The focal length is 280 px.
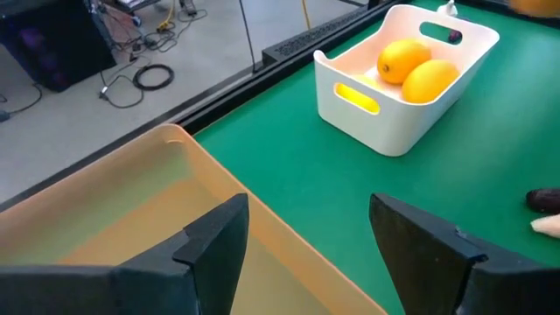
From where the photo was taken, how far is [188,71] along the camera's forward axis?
6.575 ft

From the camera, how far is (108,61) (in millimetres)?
2066

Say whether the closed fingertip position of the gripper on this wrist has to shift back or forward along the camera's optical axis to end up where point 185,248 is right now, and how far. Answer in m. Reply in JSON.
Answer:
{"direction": "back", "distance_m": 0.044}

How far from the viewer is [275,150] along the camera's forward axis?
33.2 cm

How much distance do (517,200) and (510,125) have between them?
116 millimetres

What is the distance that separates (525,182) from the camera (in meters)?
0.29

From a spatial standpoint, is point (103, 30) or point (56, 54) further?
point (103, 30)

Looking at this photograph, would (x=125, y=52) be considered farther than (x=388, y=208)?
Yes

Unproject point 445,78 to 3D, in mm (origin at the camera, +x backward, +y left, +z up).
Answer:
(-315, -183, 92)

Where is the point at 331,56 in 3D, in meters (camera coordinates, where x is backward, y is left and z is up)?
(-0.458, -0.079, 0.168)

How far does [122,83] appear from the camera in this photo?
194.2 cm

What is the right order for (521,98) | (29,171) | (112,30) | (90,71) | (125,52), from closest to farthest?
1. (521,98)
2. (29,171)
3. (90,71)
4. (125,52)
5. (112,30)

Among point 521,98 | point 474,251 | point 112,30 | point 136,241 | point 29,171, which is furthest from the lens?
point 112,30

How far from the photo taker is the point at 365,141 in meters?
0.32

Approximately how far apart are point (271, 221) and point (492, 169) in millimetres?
251

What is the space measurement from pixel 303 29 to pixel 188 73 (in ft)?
3.28

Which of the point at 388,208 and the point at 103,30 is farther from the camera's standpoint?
the point at 103,30

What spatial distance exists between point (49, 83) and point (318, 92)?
228.7cm

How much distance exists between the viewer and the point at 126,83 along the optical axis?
1.94 meters

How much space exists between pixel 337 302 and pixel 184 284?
0.17 meters

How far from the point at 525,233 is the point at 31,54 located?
244.2 centimetres

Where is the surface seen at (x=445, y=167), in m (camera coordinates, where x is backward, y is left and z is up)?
(-0.304, -0.176, -0.008)

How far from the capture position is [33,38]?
1.72m

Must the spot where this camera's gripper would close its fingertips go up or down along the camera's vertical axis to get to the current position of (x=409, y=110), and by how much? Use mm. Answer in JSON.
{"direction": "up", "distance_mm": 64}

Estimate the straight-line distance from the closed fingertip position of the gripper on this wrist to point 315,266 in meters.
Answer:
0.10

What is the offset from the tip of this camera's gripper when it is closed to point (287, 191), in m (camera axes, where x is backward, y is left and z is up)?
(-0.185, 0.005, -0.013)

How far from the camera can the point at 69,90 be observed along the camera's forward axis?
75.74 inches
